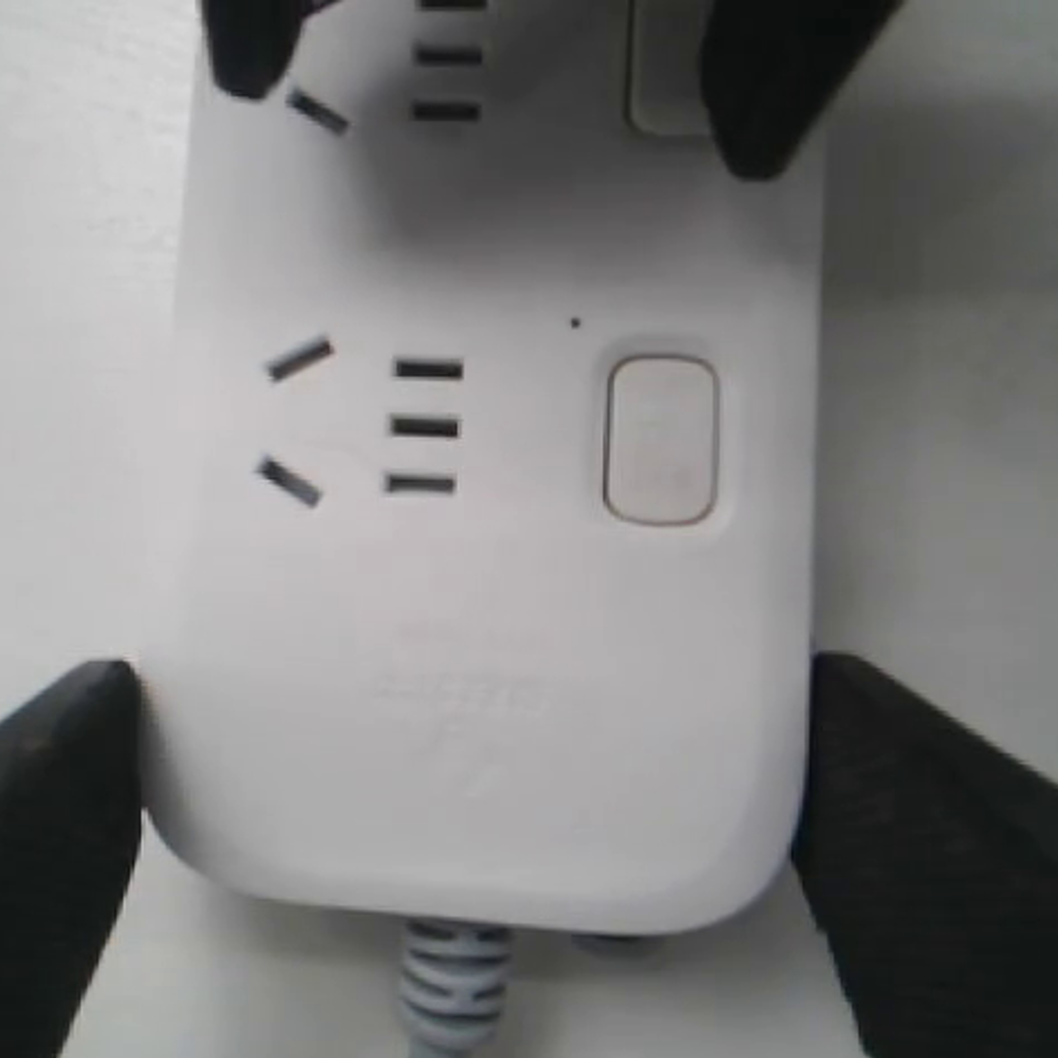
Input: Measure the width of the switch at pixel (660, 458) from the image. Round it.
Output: around 1 centimetre
